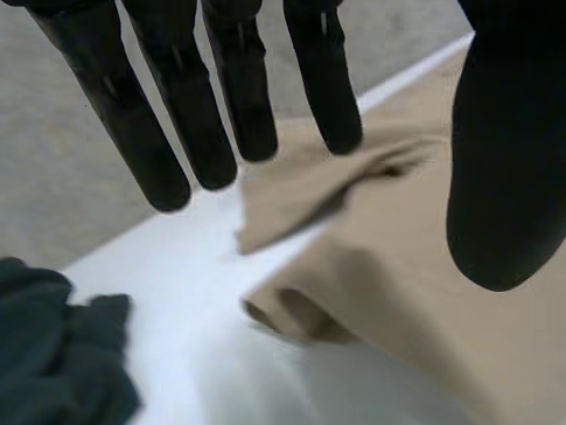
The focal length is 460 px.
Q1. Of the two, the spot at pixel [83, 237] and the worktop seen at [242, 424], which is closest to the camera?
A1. the worktop seen at [242, 424]

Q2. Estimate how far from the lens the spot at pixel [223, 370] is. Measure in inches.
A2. 10.1 in

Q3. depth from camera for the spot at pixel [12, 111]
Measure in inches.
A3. 23.0 in

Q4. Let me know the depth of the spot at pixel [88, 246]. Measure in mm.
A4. 641 mm

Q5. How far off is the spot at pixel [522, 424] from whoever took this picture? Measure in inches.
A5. 6.1 in

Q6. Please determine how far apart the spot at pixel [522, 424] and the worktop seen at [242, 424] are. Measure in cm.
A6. 12.5 cm

